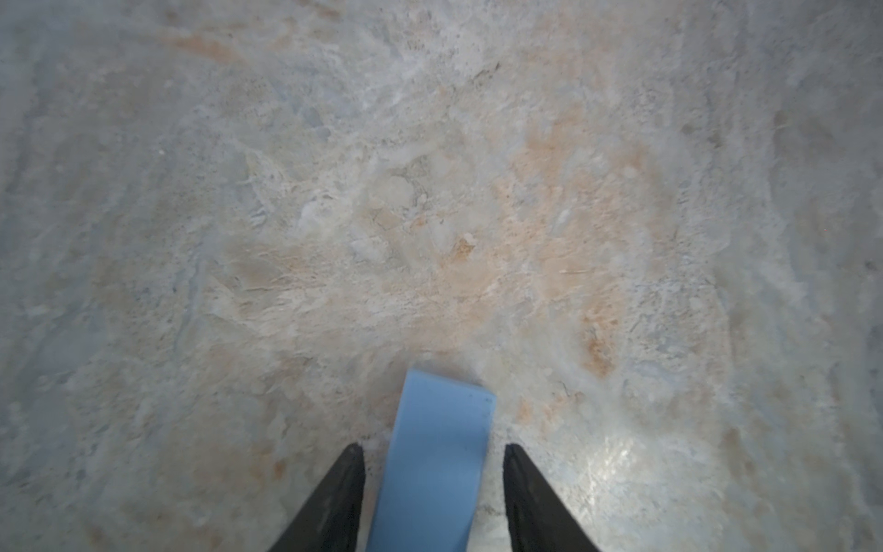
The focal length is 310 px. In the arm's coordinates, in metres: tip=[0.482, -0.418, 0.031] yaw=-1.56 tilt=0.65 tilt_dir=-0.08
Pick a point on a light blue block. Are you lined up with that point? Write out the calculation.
Light blue block: pixel (444, 410)
Spot straight below the gripper: (435, 455)
Gap right in the image ≈ 0.002 m
Gap up in the image ≈ 0.014 m
Image right, in the arm's axes = (cos(yaw), sin(yaw)) = (cos(-1.56), sin(-1.56)) = (0.011, -1.000)
Image up, in the arm's axes = (-sin(yaw), cos(yaw)) = (1.000, 0.011)
Move = gap right × image right + gap up × image up = 0.002 × (0.011, -1.000) + 0.014 × (1.000, 0.011) = (0.014, -0.002) m
New position = tip + move = (0.482, -0.418) + (0.014, -0.002) = (0.496, -0.420) m
Length of the move = √(0.014² + (-0.002)²) = 0.014 m
Lined up (within 0.02 m)? 0.014 < 0.02, so yes
